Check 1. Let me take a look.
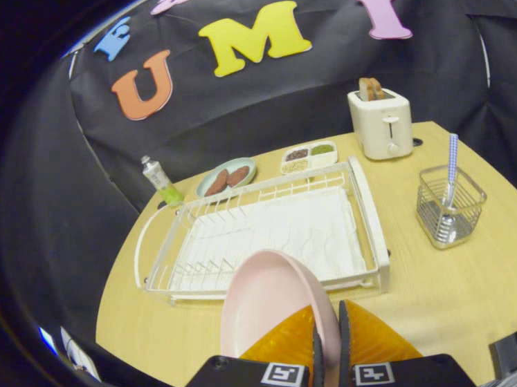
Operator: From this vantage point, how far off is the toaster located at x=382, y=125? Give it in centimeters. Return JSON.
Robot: {"answer_cm": 41.5}
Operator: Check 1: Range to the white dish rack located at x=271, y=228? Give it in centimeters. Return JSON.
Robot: {"answer_cm": 41.9}
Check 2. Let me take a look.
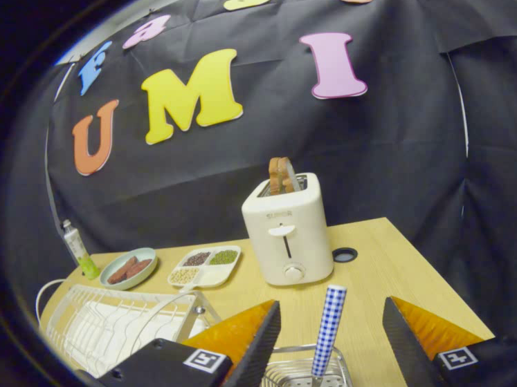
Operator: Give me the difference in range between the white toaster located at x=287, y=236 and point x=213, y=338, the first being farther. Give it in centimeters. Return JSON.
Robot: {"answer_cm": 21.8}
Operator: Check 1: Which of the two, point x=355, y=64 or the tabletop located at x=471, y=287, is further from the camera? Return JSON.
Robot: {"answer": "point x=355, y=64"}
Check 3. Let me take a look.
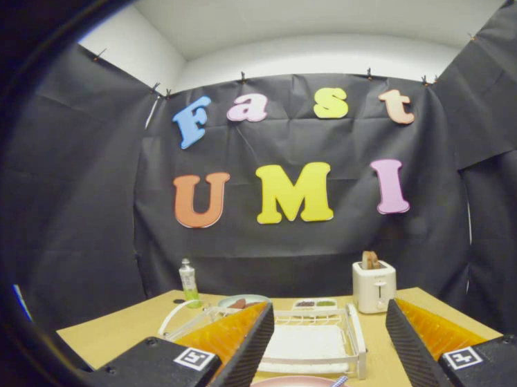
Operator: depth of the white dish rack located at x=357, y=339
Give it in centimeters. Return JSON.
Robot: {"answer_cm": 25.8}
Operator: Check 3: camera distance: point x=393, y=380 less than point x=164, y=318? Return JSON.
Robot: {"answer": true}
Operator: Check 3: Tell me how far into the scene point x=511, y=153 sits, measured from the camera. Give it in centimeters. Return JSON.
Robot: {"answer_cm": 42.0}
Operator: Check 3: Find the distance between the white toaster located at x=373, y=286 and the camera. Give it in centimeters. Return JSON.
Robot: {"answer_cm": 53.2}
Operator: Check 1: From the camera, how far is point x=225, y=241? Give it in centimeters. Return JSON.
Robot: {"answer_cm": 44.6}
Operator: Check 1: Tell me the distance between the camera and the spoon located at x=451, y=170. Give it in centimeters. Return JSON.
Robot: {"answer_cm": 21.8}
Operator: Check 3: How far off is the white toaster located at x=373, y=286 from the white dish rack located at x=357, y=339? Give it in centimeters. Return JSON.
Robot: {"answer_cm": 33.4}
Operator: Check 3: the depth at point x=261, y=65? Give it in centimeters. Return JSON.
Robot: {"answer_cm": 131.9}
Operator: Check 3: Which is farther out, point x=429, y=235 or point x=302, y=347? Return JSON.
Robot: {"answer": "point x=429, y=235"}
